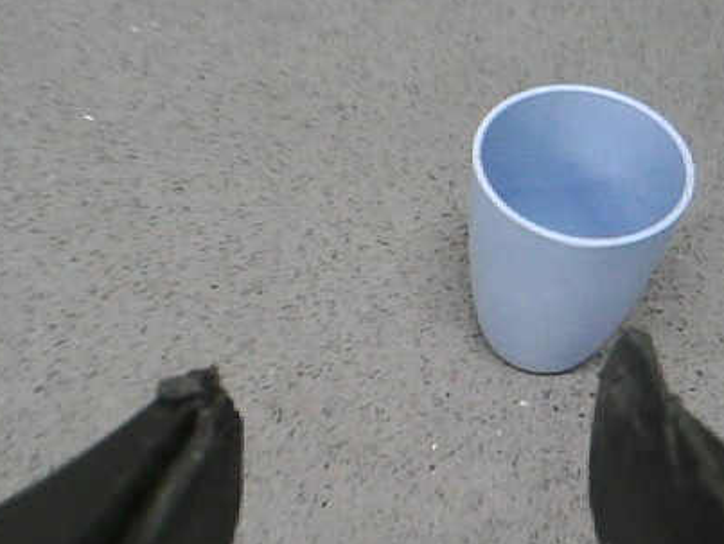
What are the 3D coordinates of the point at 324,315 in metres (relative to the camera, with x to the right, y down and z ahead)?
(-0.017, 0.019, 0.396)

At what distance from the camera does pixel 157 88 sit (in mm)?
491

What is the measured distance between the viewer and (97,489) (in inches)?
3.31

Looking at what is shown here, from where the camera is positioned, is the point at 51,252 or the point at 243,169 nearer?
the point at 51,252

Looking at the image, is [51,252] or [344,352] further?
[51,252]

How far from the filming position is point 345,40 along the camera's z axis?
51.6 centimetres

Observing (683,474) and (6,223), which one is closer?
(683,474)

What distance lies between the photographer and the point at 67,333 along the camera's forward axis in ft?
1.291

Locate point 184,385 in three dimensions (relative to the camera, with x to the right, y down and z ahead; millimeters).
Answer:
(-20, 13, 104)

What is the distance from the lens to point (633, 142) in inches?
13.09

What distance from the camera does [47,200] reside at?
44.1 cm

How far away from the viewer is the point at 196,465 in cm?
9.5

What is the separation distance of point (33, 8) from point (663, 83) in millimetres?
371

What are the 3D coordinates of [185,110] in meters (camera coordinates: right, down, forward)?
(-0.094, -0.087, 0.480)

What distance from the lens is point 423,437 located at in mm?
359

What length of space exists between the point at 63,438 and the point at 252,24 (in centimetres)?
27.2

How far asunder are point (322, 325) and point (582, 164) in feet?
0.437

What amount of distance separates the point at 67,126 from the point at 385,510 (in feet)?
0.878

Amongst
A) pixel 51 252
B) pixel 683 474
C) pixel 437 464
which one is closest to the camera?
pixel 683 474

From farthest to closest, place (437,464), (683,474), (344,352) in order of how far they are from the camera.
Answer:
(344,352) > (437,464) > (683,474)

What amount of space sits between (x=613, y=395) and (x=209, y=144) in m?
0.381

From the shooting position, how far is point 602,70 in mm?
497

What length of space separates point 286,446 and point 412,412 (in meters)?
0.052
